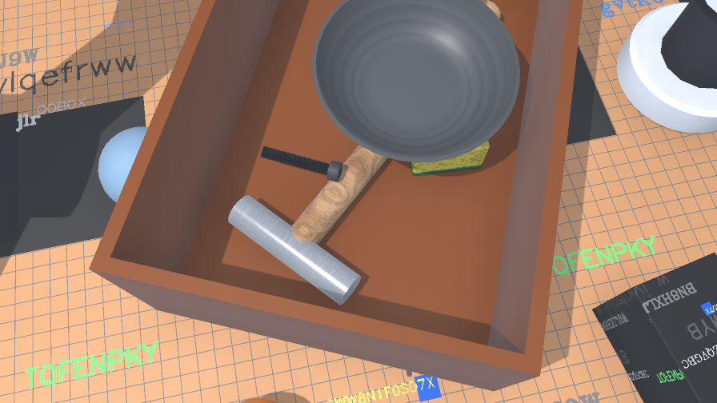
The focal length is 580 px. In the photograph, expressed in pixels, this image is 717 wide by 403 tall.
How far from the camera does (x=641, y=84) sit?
1.586 feet

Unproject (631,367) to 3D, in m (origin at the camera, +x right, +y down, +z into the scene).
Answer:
(0.196, 0.119, 0.414)

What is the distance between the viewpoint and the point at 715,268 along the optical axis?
379 millimetres

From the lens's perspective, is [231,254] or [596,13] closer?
[231,254]

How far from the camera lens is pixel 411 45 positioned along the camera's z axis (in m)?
0.47

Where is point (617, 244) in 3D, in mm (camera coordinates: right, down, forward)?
(207, 34, 461)

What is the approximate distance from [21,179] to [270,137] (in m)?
0.21

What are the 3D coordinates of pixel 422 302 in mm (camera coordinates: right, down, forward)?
(49, 77, 442)

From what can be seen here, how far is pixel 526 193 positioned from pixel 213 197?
24.8cm

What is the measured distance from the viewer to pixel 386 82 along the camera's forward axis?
18.14 inches

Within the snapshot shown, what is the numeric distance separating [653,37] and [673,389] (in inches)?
11.49

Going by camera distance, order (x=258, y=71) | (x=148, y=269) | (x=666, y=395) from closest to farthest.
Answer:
(x=148, y=269)
(x=666, y=395)
(x=258, y=71)

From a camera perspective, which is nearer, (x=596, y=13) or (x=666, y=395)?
(x=666, y=395)

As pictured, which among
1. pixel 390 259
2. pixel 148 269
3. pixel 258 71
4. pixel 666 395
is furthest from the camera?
pixel 258 71

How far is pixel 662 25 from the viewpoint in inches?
19.60

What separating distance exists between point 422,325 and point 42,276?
300 millimetres

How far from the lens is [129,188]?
1.156 ft

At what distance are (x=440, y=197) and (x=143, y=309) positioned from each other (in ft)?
0.82

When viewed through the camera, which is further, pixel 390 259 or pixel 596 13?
pixel 596 13

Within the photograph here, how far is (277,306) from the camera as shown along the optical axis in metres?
0.33

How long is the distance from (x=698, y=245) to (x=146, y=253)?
419 millimetres

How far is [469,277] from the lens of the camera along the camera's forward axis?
1.474 ft

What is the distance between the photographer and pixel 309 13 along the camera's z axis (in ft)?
1.79
